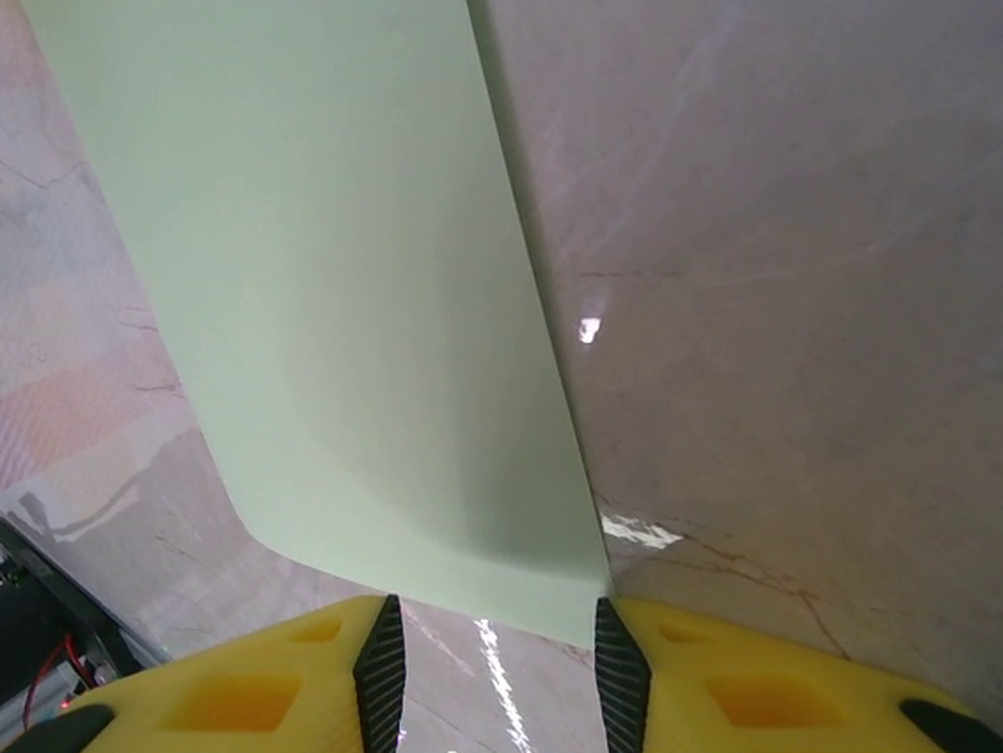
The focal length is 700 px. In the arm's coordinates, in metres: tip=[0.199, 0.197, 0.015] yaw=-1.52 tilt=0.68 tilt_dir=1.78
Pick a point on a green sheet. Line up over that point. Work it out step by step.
Green sheet: at (276, 96)
Going straight down, the gripper lands at: (541, 586)
Offset right in the picture ≈ -0.041 m
Offset up in the picture ≈ 0.062 m
Picture right, in the arm's axes = (cos(yaw), sin(yaw)) = (cos(-1.52), sin(-1.52)) = (0.051, -0.999)
Picture up, in the arm's axes = (-sin(yaw), cos(yaw)) = (0.999, 0.051)
Move = offset right · picture right + offset up · picture up = -0.041 · (0.051, -0.999) + 0.062 · (0.999, 0.051) = (0.060, 0.044) m
New position = tip + move = (0.199, 0.197) + (0.060, 0.044) = (0.259, 0.241) m
Length of the move = √(0.060² + 0.044²) = 0.074 m
Lined up to begin with (within 0.02 m)? 0.074 ≥ 0.02, so no
